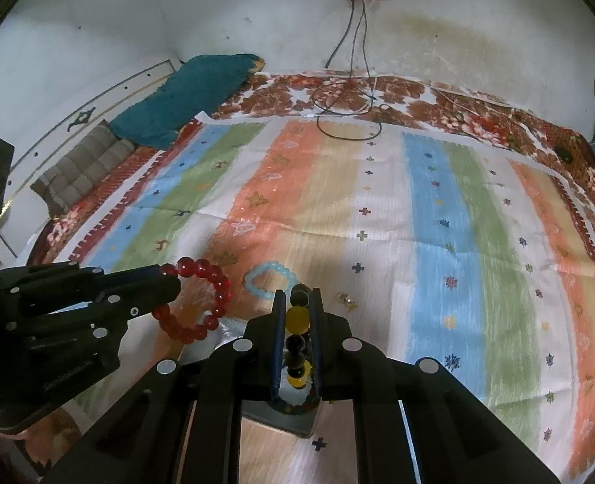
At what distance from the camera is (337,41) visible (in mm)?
703

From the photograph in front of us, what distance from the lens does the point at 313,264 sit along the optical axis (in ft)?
1.115

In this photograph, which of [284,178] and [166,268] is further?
[284,178]

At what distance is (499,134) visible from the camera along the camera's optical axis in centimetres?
54.5

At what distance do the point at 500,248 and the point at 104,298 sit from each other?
0.494 metres

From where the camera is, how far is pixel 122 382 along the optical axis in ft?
0.732

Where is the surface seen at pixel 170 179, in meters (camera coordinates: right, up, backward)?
(-0.305, 0.149, -0.524)

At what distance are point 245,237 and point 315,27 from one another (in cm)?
88.2

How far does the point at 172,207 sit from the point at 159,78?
35.20 inches

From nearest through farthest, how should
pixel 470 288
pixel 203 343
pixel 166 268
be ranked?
pixel 166 268, pixel 203 343, pixel 470 288

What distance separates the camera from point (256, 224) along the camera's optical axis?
39.7cm

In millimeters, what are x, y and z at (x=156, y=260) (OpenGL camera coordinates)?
(-236, -31, -365)

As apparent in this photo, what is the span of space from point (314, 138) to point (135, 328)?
1.764 ft

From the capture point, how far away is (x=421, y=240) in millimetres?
339

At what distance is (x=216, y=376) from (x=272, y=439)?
20.9 cm

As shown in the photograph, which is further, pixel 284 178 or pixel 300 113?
pixel 300 113

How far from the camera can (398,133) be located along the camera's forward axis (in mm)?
563

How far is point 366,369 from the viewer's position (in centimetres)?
6.6

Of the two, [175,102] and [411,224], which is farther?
[175,102]

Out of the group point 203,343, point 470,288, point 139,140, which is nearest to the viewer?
point 203,343

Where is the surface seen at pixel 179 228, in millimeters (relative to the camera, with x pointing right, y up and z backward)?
(-209, 24, -404)

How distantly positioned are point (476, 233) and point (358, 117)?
0.472 m

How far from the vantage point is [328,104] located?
0.688 m
